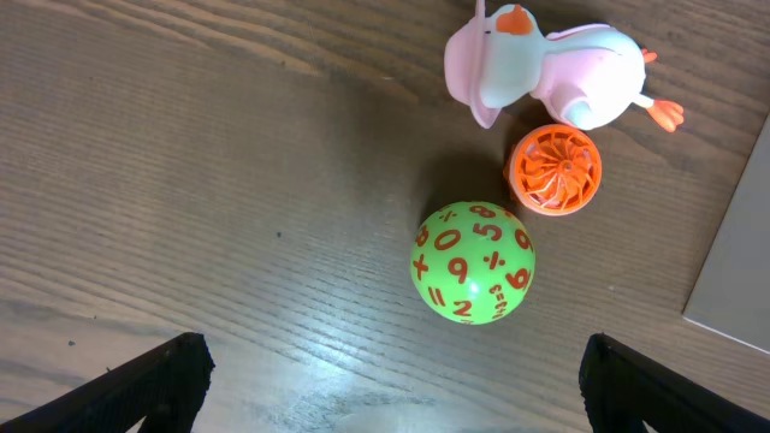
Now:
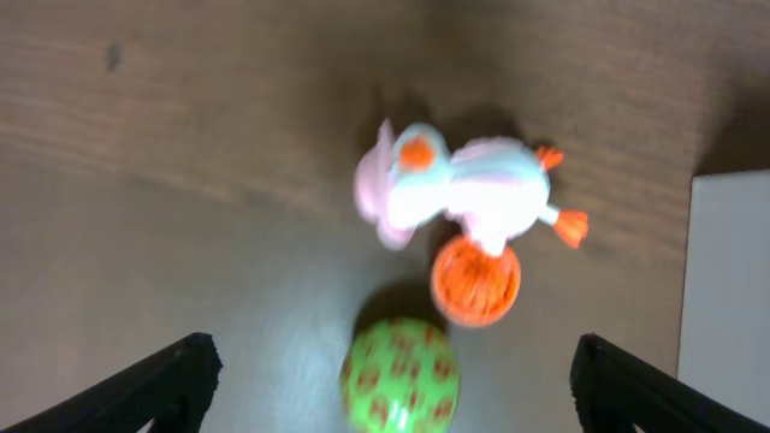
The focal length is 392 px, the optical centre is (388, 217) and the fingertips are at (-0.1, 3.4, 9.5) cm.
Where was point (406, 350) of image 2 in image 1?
[487, 218]
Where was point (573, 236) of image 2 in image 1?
[667, 124]
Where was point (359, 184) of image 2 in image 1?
[448, 56]
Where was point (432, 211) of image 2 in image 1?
[523, 85]
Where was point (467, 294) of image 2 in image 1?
[546, 183]
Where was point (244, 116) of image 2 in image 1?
out of view
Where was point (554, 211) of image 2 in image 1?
[649, 98]
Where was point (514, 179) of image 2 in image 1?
[615, 57]
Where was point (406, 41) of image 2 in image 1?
out of view
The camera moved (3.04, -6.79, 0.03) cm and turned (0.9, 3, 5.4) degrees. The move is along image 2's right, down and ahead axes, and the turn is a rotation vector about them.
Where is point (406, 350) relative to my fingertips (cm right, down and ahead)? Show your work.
Same point in image 1: (487, 218)
Lens distortion: small
Corrected for the turn = (487, 218) rotated by (-0.9, -3, -5.4) degrees = (465, 216)
Parallax in y = 216 - 350 = -134 px
Pixels from centre = 216 - 217 = -1 px
Depth = (focal length * move down - pixels from centre * move ahead) / parallax = (392 * (-6.79) - (-1) * 0.03) / (-134) = (-2661.68 - (-0.03)) / (-134) = -2661.65 / (-134) = 19.9 cm
Right of the camera = (x - centre x) * depth / focal length = (406 - 388) * 19.9 / 392 = 0.9 cm
Down from the camera = (y - centre y) * depth / focal length = (350 - 217) * 19.9 / 392 = 6.8 cm
From the fingertips = (right, down, depth) - fingertips = (0.9, 6.8, 19.9) - (-0.1, 3.4, 9.5) = (1.0, 3.4, 10.4) cm
Is that point where the fingertips would close? no
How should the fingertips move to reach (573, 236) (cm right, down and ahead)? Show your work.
Same point in image 1: (667, 124)
Lens distortion: small
Corrected for the turn = (667, 124) rotated by (-0.9, -3, -5.4) degrees = (627, 110)
Parallax in y = 110 - 236 = -126 px
Pixels from centre = 110 - 217 = -107 px
Depth = (focal length * move down - pixels from centre * move ahead) / parallax = (392 * (-6.79) - (-107) * 0.03) / (-126) = (-2661.68 - (-3.21)) / (-126) = -2658.47 / (-126) = 21.1 cm
Right of the camera = (x - centre x) * depth / focal length = (573 - 388) * 21.1 / 392 = 10.0 cm
Down from the camera = (y - centre y) * depth / focal length = (236 - 217) * 21.1 / 392 = 1.0 cm
From the fingertips = (right, down, depth) - fingertips = (10.0, 1.0, 21.1) - (-0.1, 3.4, 9.5) = (10.1, -2.4, 11.6) cm
Is that point where the fingertips would close? no
